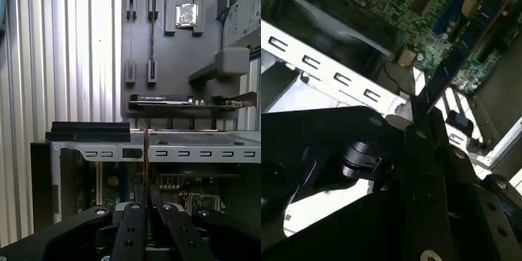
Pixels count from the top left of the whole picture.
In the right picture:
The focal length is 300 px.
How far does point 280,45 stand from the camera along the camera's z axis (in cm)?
19.1

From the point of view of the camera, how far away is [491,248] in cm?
7.1

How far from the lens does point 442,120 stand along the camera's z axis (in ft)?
0.47

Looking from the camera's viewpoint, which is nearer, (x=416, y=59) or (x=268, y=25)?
(x=268, y=25)

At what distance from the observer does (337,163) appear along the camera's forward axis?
105 mm

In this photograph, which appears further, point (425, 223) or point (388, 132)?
point (388, 132)

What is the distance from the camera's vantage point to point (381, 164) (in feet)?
0.36

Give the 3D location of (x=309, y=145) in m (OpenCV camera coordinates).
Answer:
(-0.023, 0.004, 0.086)

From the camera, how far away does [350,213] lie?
0.251 feet

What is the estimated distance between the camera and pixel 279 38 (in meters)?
0.19

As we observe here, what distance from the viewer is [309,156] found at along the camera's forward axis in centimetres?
8.9

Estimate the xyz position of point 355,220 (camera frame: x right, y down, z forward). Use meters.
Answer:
(-0.009, 0.022, 0.075)

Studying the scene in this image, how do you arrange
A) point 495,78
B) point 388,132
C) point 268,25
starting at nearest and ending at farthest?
point 388,132 < point 268,25 < point 495,78

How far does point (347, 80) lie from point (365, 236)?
143 millimetres

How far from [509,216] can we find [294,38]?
0.522 ft

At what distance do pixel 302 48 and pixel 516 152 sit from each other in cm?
16.9

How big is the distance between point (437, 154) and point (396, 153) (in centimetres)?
2.1

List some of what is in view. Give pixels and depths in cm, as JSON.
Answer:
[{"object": "dark strip", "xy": [446, 72], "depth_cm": 14.9}]
